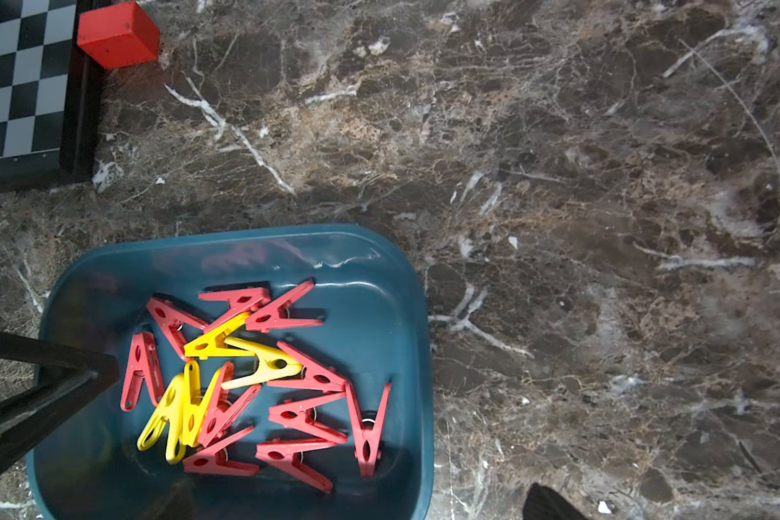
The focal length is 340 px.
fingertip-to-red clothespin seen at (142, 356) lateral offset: Left by 16.5 cm
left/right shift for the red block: Left by 20.4 cm
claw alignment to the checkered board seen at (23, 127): Left by 29.4 cm; up by 8.8 cm
